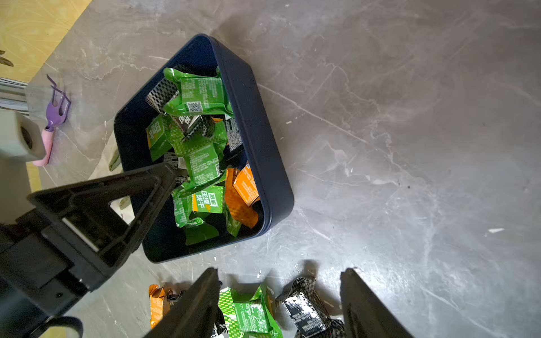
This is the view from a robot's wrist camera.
Along the tool axis, the green packet at <246, 312> sits beyond the tool tip by 6.5 cm.
To bring the tool in line with the QR code at <194, 106>, nudge it left.
With respect to the fingers, the green packet at <246, 312> is located on the left.
